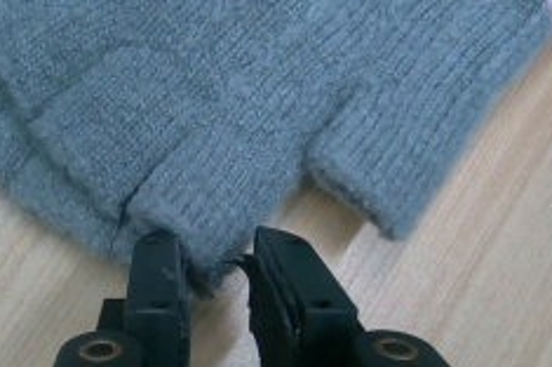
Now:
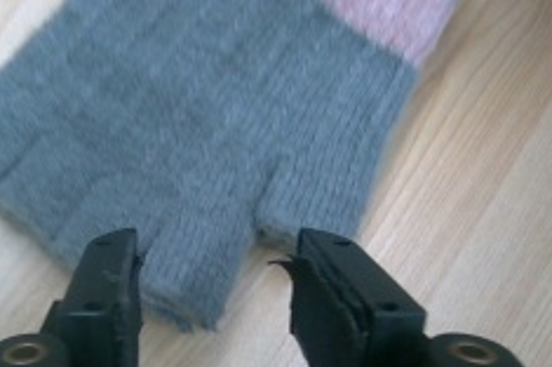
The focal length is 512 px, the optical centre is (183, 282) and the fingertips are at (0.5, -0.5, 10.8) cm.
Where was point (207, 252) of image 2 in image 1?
[233, 187]
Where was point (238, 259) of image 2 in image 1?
[270, 205]
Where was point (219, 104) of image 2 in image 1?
out of view
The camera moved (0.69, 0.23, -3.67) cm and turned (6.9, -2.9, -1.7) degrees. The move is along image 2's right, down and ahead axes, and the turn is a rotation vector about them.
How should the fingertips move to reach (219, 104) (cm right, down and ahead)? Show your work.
Same point in image 1: out of view, so can't triangulate
Estimated depth ≈ 15.6 cm
Right of the camera = (x − centre x) × depth ÷ focal length = (219 − 183) × 15.6 ÷ 512 = 1.1 cm
Down from the camera = (y − centre y) × depth ÷ focal length = (104 − 282) × 15.6 ÷ 512 = -5.4 cm
From the fingertips = (right, down, depth) − fingertips = (1.1, -5.4, 15.6) − (0.5, -0.5, 10.8) = (0.6, -4.9, 4.8) cm
If I closed now, would that point be between the fingertips? no
